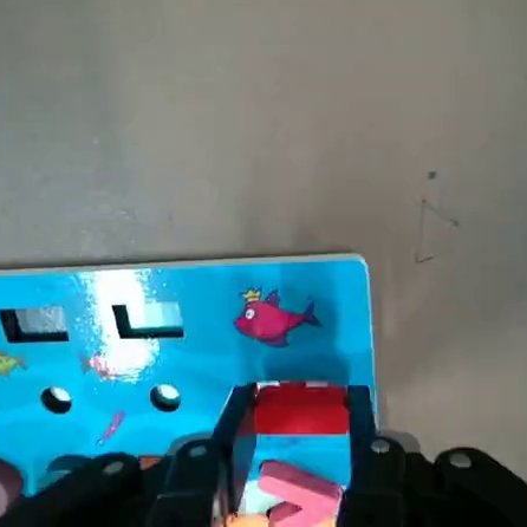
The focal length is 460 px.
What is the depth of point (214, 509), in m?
0.089
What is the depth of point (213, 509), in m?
0.086
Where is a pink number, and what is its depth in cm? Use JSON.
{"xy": [301, 495], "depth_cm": 18.1}
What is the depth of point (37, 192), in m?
0.163
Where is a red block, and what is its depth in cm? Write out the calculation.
Location: (301, 409)
Endpoints: (300, 383), (300, 435)
Size in pixels = 435 - 383 = 52 px
Physical size: about 1.7 cm
Depth = focal length * physical size / size in pixels = 460 * 1.7 / 52 = 15.0 cm
